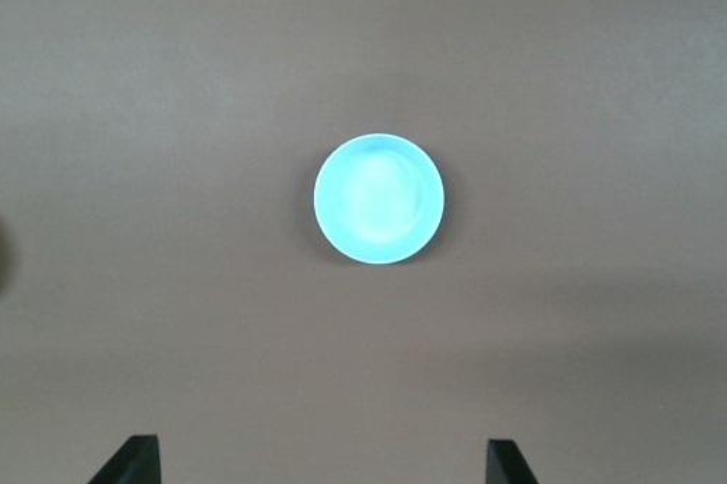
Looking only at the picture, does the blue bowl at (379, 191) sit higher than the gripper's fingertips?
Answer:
Yes.
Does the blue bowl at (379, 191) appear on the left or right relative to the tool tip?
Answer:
Going by the photo, right.
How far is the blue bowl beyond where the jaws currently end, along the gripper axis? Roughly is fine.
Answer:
Still 16 in.
